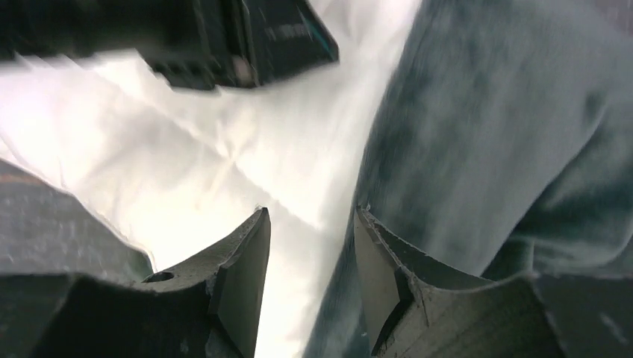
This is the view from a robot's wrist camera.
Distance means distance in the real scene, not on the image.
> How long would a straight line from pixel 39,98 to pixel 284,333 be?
26.9 cm.
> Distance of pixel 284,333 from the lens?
21.0 cm.
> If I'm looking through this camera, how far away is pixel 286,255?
20.8 cm.
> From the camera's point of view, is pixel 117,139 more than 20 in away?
No.
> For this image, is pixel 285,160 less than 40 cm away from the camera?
Yes.
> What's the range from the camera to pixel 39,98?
26.0 cm.
